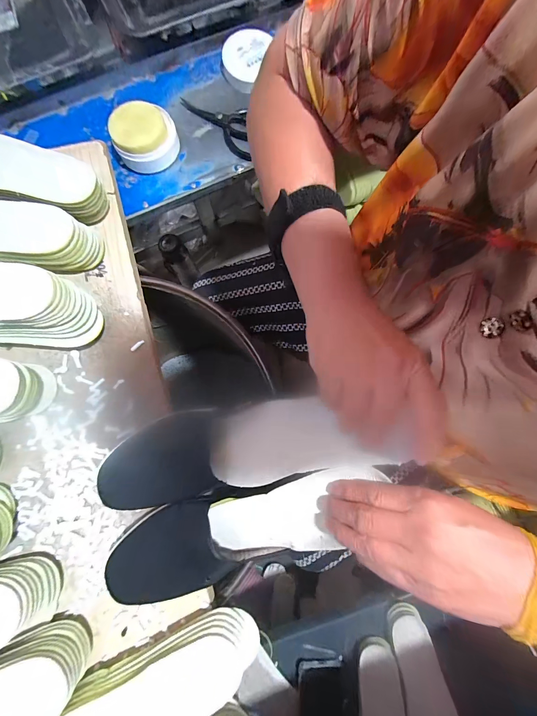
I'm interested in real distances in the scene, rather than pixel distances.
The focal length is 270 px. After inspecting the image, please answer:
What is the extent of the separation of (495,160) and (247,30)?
2.040 ft

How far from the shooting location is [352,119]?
0.20 m

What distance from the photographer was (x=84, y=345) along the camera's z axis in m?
0.36

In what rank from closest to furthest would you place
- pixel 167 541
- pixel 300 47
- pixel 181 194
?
pixel 300 47
pixel 167 541
pixel 181 194

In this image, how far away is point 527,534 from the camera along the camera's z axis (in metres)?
0.19

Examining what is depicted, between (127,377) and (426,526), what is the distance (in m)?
0.36

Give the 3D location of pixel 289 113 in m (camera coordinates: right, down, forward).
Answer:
(0.017, -0.190, 0.212)

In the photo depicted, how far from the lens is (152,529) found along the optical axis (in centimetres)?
30.7

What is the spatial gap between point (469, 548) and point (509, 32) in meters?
0.27

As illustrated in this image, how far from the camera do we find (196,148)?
1.589 ft

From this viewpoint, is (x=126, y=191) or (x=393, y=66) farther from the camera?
(x=126, y=191)

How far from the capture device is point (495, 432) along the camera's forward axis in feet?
0.60

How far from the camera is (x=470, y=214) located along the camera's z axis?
0.499 ft

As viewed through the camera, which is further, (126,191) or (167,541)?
(126,191)

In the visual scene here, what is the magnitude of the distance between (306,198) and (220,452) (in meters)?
0.28

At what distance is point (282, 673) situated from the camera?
48.2cm

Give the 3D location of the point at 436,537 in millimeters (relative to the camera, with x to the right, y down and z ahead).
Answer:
(108, 116, 175)

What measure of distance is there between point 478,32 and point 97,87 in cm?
64.1

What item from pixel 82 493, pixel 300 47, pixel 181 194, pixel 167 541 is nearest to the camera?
pixel 300 47

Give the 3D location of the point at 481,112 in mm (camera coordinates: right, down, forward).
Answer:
(113, -130, 144)

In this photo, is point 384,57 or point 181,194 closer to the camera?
point 384,57

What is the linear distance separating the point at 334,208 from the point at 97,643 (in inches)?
20.41

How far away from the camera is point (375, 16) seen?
15.3cm
